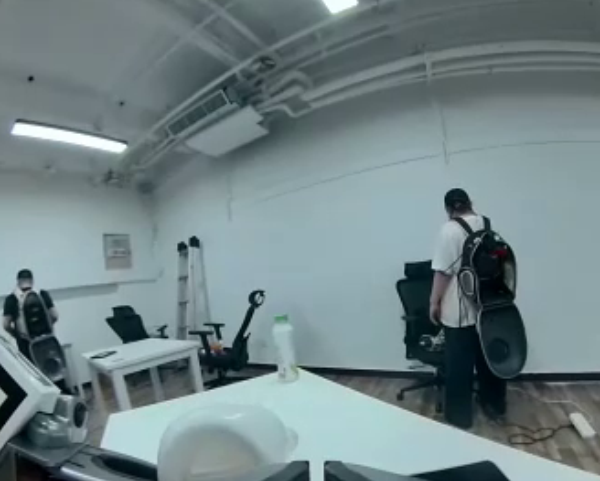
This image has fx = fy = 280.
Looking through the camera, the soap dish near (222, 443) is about 0.13 m away.
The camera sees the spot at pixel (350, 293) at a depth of 2.71 m.
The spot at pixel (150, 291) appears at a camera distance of 4.00 m.
